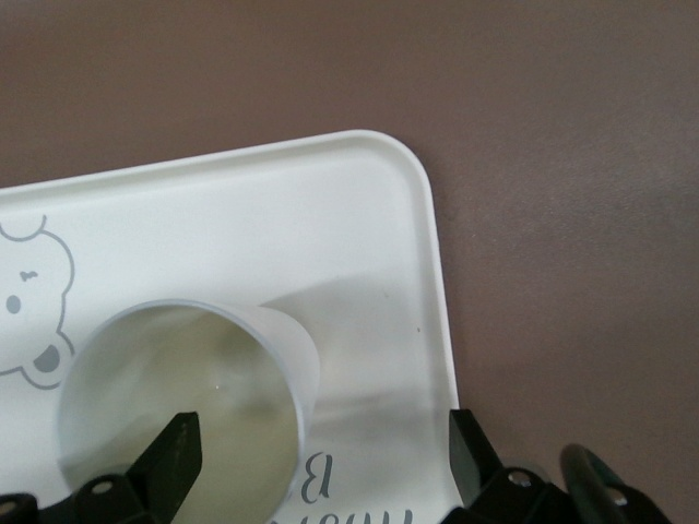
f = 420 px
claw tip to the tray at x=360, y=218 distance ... 9 cm
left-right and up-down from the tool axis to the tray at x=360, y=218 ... 2 cm to the right; 8 cm up
